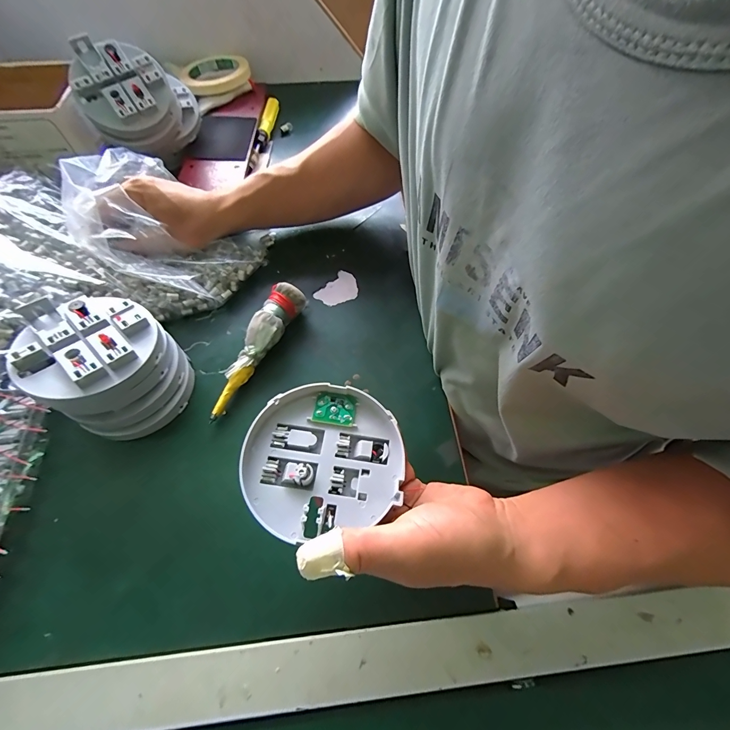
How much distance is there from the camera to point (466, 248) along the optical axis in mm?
234

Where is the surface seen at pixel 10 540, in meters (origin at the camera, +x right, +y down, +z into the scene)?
(-0.272, 0.135, 0.268)

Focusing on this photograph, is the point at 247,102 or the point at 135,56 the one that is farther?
the point at 247,102

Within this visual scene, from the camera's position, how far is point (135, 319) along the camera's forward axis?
0.297 meters

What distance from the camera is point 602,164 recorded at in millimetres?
138

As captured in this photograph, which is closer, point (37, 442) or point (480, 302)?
point (480, 302)

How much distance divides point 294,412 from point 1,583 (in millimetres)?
250

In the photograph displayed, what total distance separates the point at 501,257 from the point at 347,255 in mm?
254

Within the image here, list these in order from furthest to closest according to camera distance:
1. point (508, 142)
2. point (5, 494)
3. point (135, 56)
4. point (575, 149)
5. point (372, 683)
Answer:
point (135, 56) > point (5, 494) > point (372, 683) > point (508, 142) > point (575, 149)

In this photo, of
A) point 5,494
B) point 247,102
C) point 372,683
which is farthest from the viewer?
point 247,102

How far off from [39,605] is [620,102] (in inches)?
17.76

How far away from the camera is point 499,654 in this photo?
251 mm

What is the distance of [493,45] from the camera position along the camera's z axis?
16.0 cm

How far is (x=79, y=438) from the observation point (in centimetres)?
30.9

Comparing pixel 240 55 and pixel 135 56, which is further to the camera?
pixel 240 55

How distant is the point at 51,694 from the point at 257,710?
14.1 cm

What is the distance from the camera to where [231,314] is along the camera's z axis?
1.268ft

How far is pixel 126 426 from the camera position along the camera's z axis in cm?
30.2

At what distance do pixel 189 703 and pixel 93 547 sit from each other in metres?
0.138

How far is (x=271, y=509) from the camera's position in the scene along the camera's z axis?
219 mm

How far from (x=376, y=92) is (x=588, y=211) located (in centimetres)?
26.2

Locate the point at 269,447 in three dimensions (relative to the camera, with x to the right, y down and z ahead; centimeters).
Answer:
(-6.6, 5.6, 23.9)

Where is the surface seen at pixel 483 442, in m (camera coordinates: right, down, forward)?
(0.119, 0.079, 0.351)
